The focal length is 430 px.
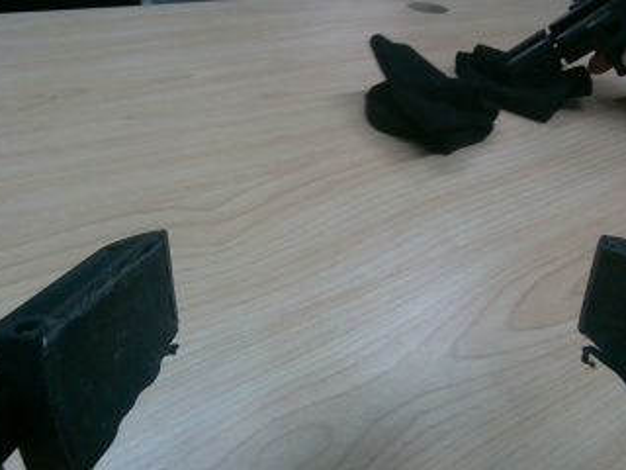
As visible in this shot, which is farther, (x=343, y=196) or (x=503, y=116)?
(x=503, y=116)

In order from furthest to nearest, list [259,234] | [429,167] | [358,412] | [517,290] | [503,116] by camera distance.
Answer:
[503,116], [429,167], [259,234], [517,290], [358,412]

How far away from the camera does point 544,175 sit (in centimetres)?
24.3

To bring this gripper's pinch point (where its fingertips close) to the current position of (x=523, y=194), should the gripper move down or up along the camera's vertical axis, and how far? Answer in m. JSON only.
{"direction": "up", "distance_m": 0.030}

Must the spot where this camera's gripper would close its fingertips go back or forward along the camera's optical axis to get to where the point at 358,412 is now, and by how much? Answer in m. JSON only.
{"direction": "forward", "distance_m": 0.023}

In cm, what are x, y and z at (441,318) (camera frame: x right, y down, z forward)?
(5.0, 3.3, 16.4)

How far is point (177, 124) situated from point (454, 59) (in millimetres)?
259

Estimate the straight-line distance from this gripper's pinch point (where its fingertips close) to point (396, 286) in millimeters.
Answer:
67

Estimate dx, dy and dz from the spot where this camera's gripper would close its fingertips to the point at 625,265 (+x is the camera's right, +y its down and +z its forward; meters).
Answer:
(0.043, -0.002, -0.036)

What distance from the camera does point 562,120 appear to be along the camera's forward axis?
0.978ft

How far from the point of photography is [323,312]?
0.165 meters

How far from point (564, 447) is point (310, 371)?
84mm

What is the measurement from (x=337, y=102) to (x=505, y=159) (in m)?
0.122

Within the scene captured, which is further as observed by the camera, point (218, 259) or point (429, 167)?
point (429, 167)

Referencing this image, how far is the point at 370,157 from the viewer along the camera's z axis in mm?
250

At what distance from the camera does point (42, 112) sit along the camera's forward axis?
27.4 centimetres

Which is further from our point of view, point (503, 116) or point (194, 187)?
point (503, 116)

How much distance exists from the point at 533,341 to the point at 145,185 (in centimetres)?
19.2

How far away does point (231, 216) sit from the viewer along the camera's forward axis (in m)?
0.205

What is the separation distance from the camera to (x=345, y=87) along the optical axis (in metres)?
0.323

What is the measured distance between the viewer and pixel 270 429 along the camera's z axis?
0.131 meters

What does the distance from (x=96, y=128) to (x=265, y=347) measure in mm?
189

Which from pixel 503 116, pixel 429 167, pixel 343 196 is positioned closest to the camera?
pixel 343 196

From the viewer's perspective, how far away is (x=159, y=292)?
86 mm

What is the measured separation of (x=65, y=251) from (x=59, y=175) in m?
0.061

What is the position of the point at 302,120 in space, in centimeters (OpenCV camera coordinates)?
(-0.7, -7.5, 28.0)

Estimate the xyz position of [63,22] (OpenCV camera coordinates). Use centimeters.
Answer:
(-23.0, -19.6, 40.4)
